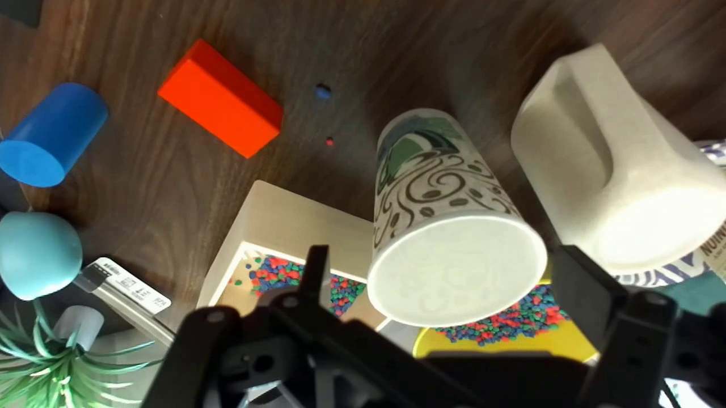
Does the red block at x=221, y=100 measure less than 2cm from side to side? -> No
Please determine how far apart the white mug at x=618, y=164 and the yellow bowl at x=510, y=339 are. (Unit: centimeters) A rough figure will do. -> Roughly 28cm
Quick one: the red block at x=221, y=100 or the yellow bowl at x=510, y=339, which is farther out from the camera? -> The yellow bowl
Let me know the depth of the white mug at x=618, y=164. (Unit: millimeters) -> Roughly 193mm
